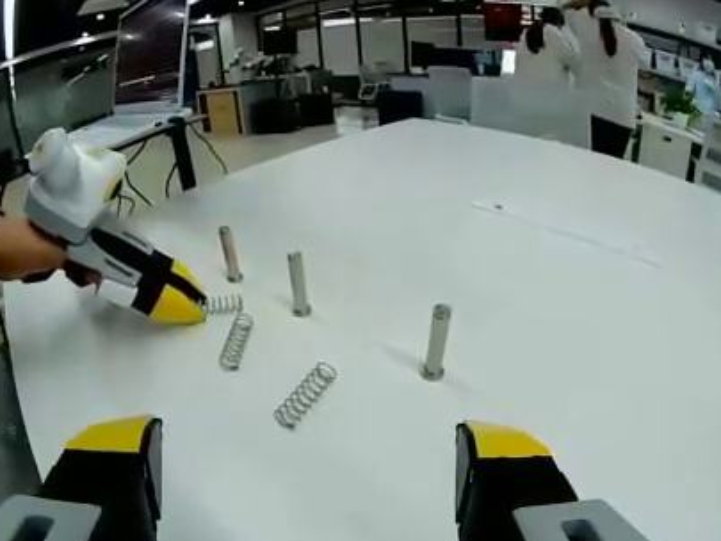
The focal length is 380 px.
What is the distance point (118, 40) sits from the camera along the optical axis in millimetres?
603

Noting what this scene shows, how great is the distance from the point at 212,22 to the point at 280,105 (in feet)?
7.832

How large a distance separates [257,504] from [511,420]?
164 millimetres

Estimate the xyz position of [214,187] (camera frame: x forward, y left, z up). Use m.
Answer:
(0.633, 0.261, 0.151)

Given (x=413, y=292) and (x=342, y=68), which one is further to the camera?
(x=342, y=68)

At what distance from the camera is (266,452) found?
20.3 centimetres

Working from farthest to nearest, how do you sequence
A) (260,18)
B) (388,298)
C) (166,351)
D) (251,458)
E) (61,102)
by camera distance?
(260,18) → (61,102) → (388,298) → (166,351) → (251,458)

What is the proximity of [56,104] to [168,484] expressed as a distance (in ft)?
21.343

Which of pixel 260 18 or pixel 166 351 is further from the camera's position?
pixel 260 18

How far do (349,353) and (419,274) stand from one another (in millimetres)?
127

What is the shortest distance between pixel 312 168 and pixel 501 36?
9.548 ft

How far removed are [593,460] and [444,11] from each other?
21.077ft

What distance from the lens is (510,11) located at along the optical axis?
2441 millimetres

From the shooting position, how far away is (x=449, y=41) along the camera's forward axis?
5097 mm

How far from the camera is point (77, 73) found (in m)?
4.035

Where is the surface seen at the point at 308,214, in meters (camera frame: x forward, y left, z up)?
(0.507, 0.069, 0.077)

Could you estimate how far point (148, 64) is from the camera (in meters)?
0.530

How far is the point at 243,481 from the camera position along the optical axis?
185 mm

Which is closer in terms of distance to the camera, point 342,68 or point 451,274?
point 451,274

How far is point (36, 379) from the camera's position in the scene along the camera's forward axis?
9.04 inches

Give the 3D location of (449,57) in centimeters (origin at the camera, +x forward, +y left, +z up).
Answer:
(463.0, -135.8, 295.7)

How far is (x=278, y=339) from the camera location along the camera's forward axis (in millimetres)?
295

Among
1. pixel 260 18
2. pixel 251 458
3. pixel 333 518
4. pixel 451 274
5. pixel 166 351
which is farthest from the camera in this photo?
pixel 260 18
